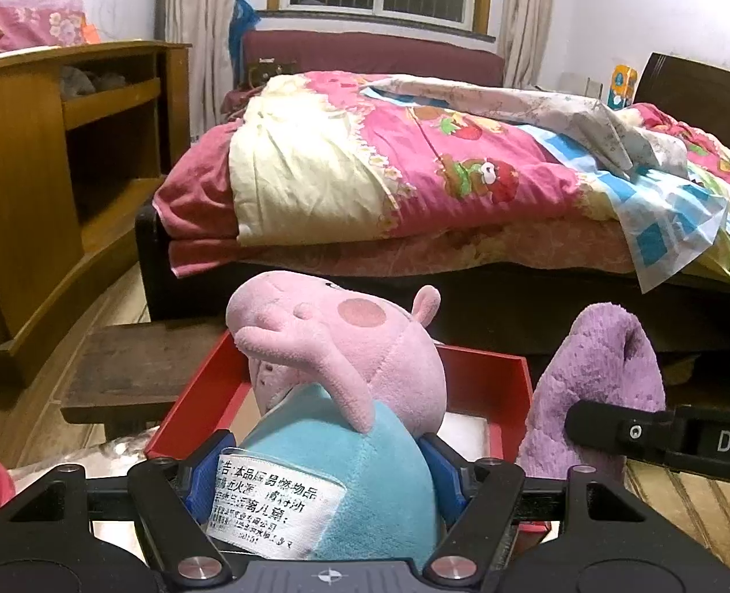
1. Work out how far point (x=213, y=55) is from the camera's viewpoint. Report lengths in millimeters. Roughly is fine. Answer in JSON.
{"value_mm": 2238}
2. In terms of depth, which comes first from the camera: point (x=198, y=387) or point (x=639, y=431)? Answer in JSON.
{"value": "point (x=639, y=431)"}
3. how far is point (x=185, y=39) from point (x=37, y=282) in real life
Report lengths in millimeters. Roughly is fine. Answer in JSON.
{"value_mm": 2147}
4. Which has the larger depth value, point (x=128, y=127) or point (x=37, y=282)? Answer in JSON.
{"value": "point (x=128, y=127)"}
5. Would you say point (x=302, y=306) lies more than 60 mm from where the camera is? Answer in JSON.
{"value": true}
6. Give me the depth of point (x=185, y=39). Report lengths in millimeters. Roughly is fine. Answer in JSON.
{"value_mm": 2117}
